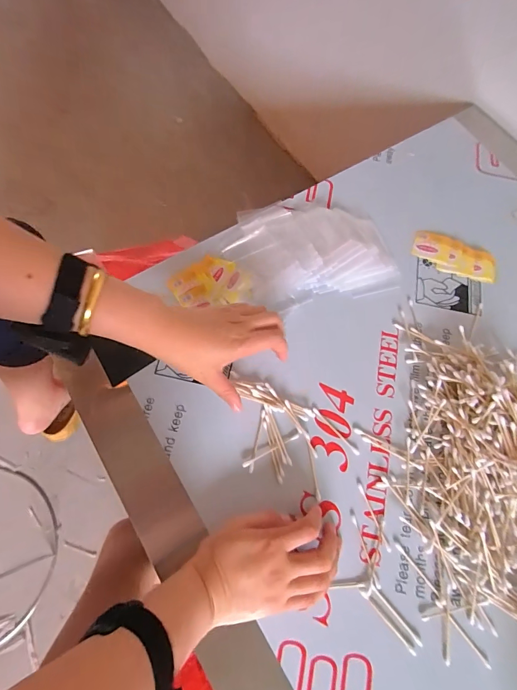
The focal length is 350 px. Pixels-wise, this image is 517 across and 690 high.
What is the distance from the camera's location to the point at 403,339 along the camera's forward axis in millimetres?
463

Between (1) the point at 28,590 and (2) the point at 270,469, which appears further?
(1) the point at 28,590

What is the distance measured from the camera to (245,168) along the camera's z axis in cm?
137.9

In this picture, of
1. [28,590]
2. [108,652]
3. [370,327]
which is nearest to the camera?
[108,652]

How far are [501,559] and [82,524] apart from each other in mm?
779

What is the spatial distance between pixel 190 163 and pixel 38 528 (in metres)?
1.29

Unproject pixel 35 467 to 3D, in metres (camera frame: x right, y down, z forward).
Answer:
(-0.509, 0.279, 0.810)

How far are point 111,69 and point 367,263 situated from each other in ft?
4.28

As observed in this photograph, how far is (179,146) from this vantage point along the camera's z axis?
1.35 metres

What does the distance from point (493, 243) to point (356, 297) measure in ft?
0.98

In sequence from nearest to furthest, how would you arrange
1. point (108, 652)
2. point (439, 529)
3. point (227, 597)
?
point (108, 652), point (227, 597), point (439, 529)

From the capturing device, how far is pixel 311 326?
0.47 m

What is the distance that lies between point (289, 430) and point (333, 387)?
7.8 centimetres

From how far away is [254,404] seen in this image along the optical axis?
421 mm

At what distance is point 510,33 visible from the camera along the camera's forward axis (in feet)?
3.02

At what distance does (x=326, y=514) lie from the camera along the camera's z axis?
0.39 meters

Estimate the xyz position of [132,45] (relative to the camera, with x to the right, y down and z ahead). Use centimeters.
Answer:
(-41.8, -99.1, 117.5)

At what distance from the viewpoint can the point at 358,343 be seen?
463 millimetres

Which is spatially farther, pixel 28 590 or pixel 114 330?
pixel 28 590

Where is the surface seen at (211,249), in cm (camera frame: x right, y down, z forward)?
(-6.5, -13.3, 49.3)

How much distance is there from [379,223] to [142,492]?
0.68m

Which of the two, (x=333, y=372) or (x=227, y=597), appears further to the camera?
(x=333, y=372)

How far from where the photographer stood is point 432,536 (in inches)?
14.64
